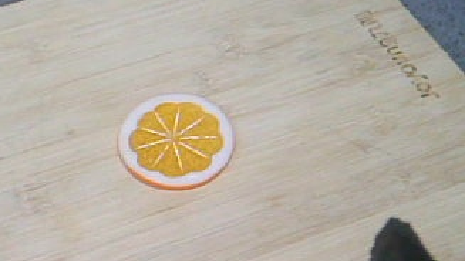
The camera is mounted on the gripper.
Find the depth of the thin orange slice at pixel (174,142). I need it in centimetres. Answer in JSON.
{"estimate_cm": 34.4}
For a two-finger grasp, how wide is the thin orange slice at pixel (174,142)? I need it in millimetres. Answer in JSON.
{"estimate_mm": 56}
